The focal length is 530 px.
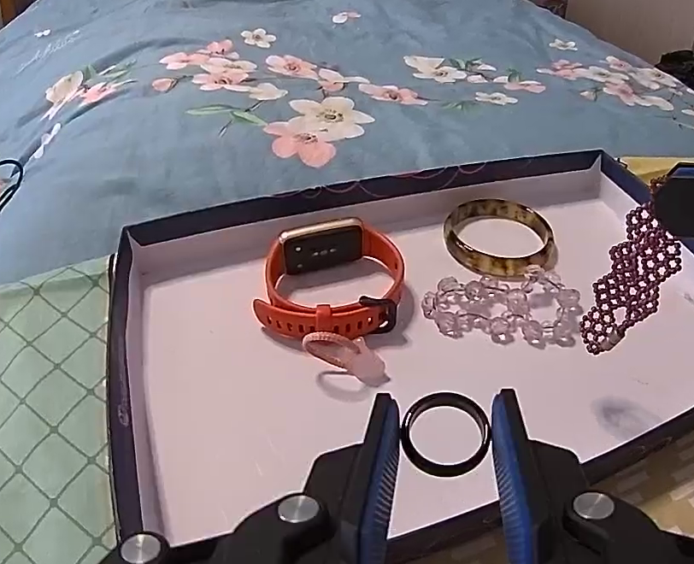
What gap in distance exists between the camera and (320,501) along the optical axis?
3.23 inches

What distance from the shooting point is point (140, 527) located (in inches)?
5.86

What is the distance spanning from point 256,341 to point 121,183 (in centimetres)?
29.1

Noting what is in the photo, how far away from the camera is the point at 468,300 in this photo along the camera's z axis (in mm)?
248

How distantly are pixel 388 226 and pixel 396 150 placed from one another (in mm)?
236

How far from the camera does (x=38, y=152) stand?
21.38 inches

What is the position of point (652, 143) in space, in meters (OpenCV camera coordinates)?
(0.383, -0.180, 0.572)

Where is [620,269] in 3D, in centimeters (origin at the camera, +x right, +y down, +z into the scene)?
(9.1, -0.4, 15.9)

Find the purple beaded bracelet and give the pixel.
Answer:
[630, 279]

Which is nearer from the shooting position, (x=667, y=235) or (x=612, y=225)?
(x=667, y=235)

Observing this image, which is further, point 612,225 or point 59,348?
point 612,225

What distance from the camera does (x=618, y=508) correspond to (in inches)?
2.80

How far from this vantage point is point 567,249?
0.918 feet

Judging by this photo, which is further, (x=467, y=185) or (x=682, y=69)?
(x=682, y=69)

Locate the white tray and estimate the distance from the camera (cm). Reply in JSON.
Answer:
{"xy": [232, 408], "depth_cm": 21.0}

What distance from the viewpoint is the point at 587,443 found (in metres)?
0.188

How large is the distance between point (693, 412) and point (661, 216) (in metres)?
0.083

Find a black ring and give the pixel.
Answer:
(444,435)

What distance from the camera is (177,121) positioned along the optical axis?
0.511m

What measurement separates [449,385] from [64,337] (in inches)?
7.50
